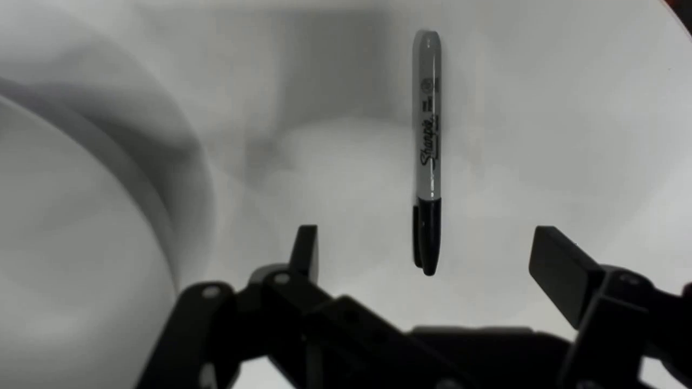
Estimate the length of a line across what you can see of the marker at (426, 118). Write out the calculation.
Real size: about 13.4 cm
Edges: (426, 274), (427, 31)
Size in the image = sqrt((427 - 426)^2 + (274 - 31)^2) = 243 px
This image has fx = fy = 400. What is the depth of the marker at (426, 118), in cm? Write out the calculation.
Distance from the camera = focal length * real size / size in the image = 400 * 13.4 / 243 = 22.1 cm
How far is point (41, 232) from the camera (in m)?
0.202
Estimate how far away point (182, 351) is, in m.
0.086
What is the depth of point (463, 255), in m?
0.249
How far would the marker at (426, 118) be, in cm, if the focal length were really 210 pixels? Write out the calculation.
Distance from the camera = focal length * real size / size in the image = 210 * 13.4 / 243 = 11.6 cm
